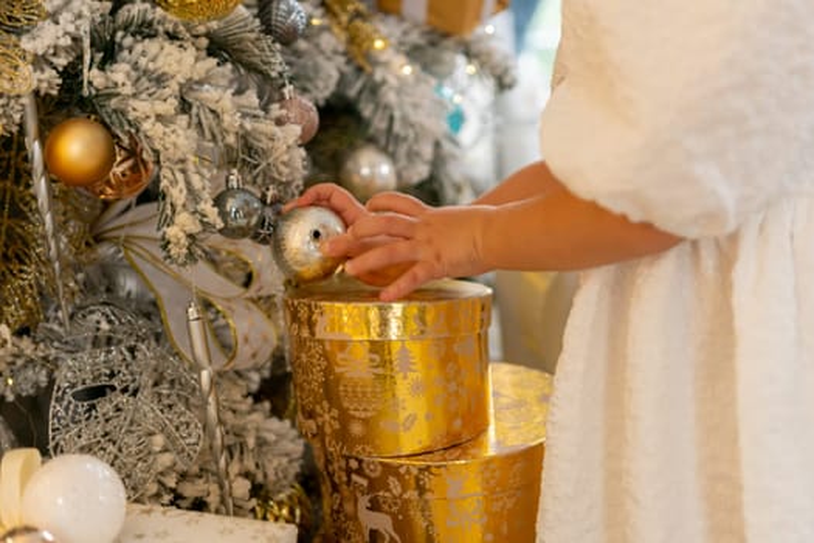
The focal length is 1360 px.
| the silver glitter ornament ball seen at (x=306, y=242) distance to camera (mm) | 1085 |
| the gold box lid seen at (x=388, y=318) distance to camera (mm) | 1063 |
| the round gold gift box seen at (x=389, y=365) distance to camera (mm) | 1070 |
| the white bauble seen at (x=368, y=172) distance to camera (mm) | 1429 |
| gripper opening for the silver glitter ornament ball seen at (x=306, y=242) (mm) | 62 |
